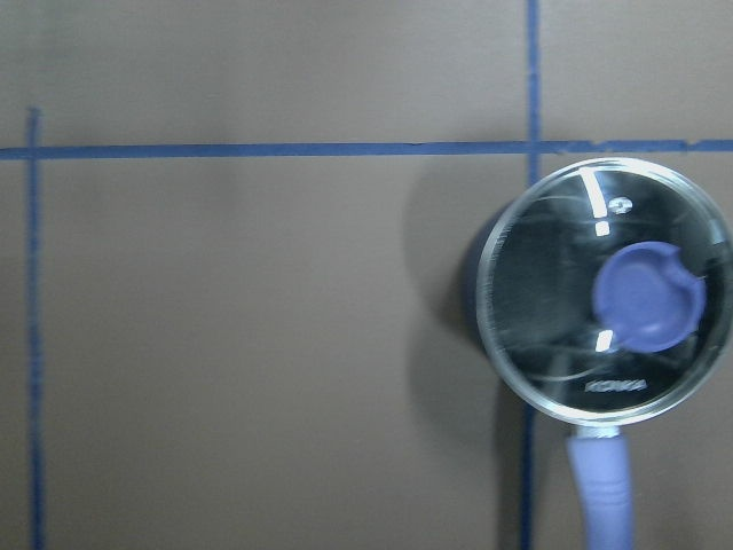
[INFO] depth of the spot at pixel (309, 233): 43.2 centimeters
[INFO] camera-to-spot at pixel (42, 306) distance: 42.8 centimeters
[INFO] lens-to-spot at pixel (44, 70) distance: 42.3 centimeters
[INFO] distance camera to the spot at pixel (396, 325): 43.5 centimeters
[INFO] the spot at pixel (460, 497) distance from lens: 43.9 centimeters
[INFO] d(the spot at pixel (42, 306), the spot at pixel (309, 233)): 22.3 centimeters
